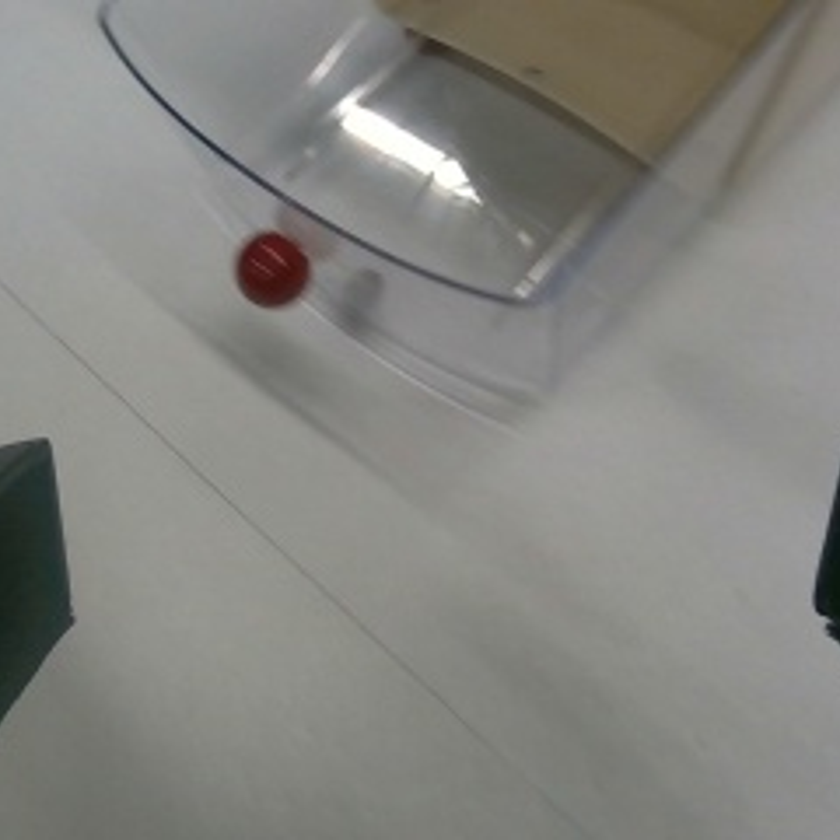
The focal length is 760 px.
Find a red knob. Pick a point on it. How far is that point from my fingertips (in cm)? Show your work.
Where the fingertips would meet: pixel (429, 478), depth ~ 11.2 cm
Red knob: pixel (271, 267), depth ~ 16.3 cm
Forward = object depth - fingertip depth = 16.3 - 11.2 = 5.1 cm
Right of the fingertips ~ -3.0 cm
Down from the fingertips ~ -4.1 cm
Total distance = sqrt(forward**2 + right**2 + down**2) = sqrt(5.1**2 + (-3.0)**2 + (-4.1)**2) = 7.2 cm
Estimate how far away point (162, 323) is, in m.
0.20
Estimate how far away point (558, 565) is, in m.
0.17
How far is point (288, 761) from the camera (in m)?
0.15
